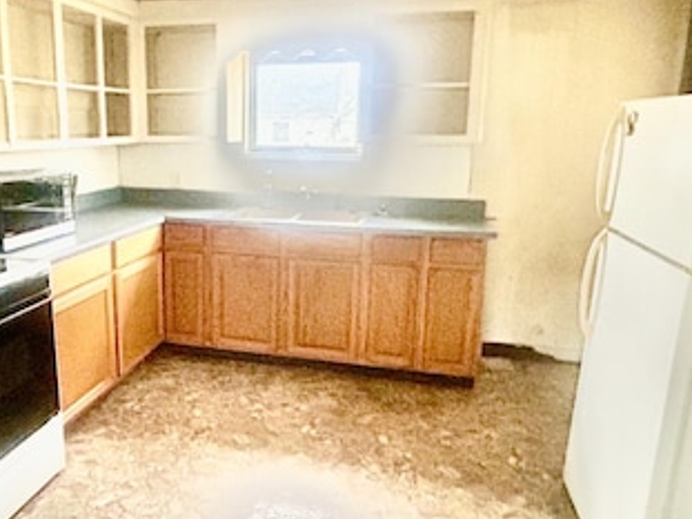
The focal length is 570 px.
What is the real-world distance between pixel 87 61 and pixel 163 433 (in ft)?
8.01

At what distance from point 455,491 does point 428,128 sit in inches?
88.8

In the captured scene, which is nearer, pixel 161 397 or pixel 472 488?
pixel 472 488

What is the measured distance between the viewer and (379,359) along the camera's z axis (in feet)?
11.8

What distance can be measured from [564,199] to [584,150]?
32 cm

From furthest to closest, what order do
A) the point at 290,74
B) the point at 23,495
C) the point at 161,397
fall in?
the point at 290,74 → the point at 161,397 → the point at 23,495

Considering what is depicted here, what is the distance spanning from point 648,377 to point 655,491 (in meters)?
0.33

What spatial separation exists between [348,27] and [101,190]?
2076mm

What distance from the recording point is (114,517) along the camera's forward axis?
86.3 inches

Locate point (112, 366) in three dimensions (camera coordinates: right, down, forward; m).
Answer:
(-1.35, 0.60, 3.07)

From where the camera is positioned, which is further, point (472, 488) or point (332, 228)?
point (332, 228)

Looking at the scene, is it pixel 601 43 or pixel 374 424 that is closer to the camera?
pixel 374 424

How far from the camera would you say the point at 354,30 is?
3704mm

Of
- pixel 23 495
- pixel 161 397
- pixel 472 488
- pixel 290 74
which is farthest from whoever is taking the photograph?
pixel 290 74

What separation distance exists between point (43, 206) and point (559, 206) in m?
3.12

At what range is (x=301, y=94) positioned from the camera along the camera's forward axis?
12.4 feet

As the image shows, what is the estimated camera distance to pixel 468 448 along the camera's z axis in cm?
296

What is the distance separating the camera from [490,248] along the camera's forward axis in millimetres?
4001

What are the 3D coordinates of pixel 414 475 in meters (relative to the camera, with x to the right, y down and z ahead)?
(0.27, 0.96, 2.70)

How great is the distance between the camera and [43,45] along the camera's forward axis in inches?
118

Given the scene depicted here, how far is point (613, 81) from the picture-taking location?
3.76 metres

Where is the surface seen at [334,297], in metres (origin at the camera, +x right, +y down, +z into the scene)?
(-0.11, 0.22, 3.54)

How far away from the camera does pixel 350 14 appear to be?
3.67 metres
